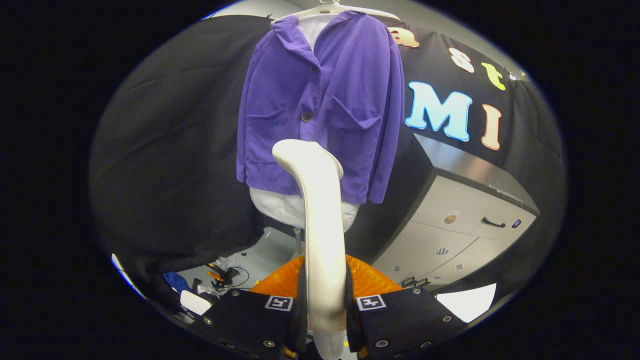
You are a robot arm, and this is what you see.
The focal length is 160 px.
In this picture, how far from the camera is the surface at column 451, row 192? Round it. I'd say 26 cm.
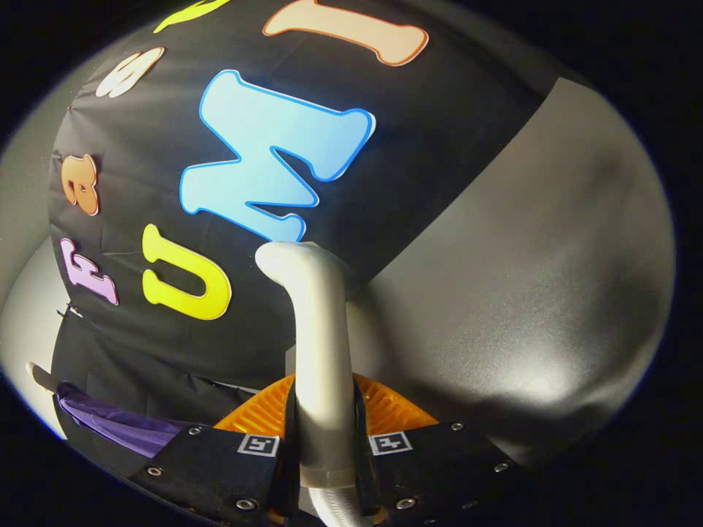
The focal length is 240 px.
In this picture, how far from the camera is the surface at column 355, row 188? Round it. I'd say 42 cm.
